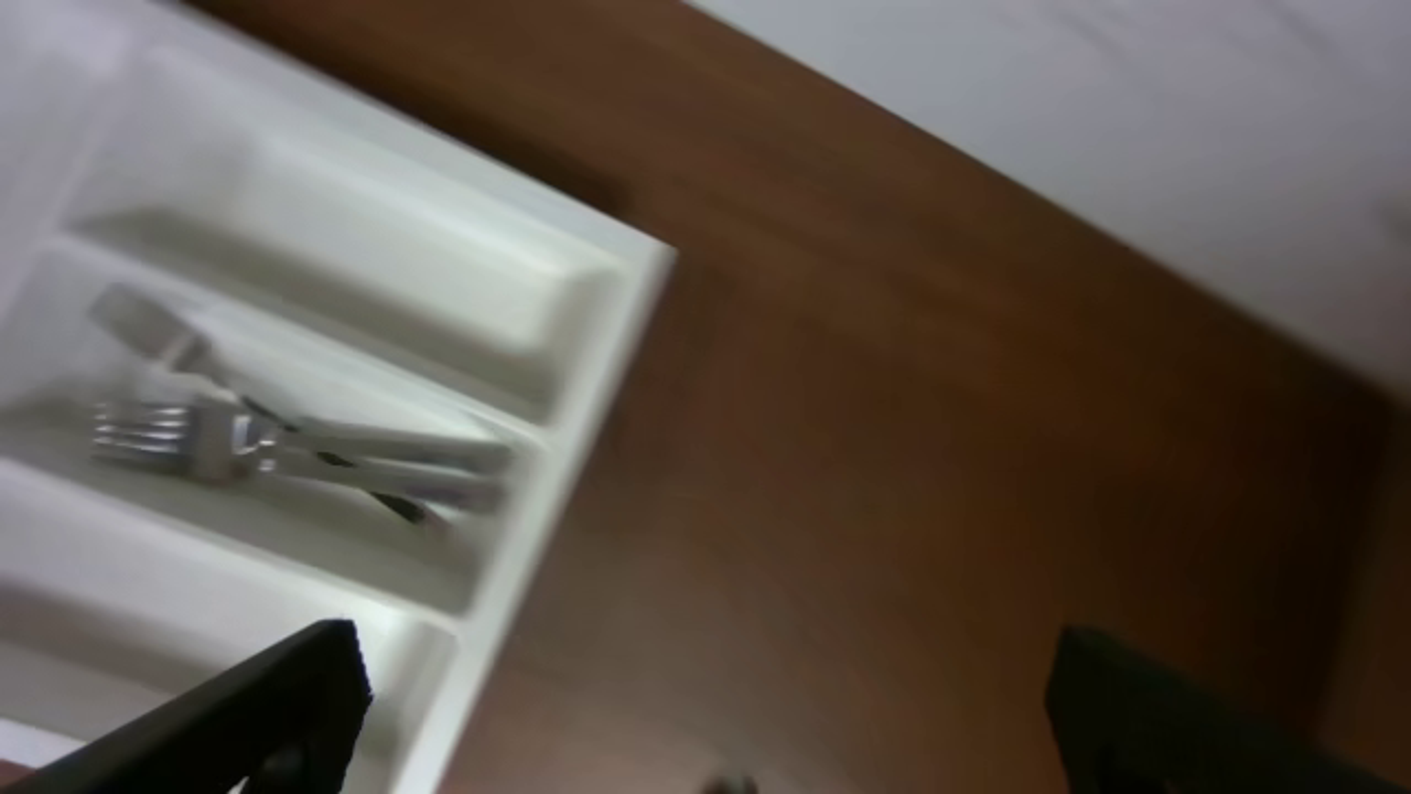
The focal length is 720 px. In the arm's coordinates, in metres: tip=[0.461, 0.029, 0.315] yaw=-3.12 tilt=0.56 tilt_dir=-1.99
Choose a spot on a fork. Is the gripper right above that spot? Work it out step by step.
Fork: pixel (208, 442)
Where the gripper would land: (560, 503)
Offset right in the picture ≈ -0.177 m
Offset up in the picture ≈ 0.031 m
Picture right, in the arm's axes = (cos(yaw), sin(yaw)) = (cos(-3.12), sin(-3.12)) = (-1.000, -0.022)
Picture up, in the arm's axes = (-sin(yaw), cos(yaw)) = (0.022, -1.000)
Move = offset right × picture right + offset up × picture up = -0.177 × (-1.000, -0.022) + 0.031 × (0.022, -1.000) = (0.178, -0.027) m
New position = tip + move = (0.461, 0.029) + (0.178, -0.027) = (0.639, 0.002) m
Distance to move = √(0.178² + (-0.027)²) = 0.180 m
Lined up (within 0.02 m)? 0.180 ≥ 0.02, so no
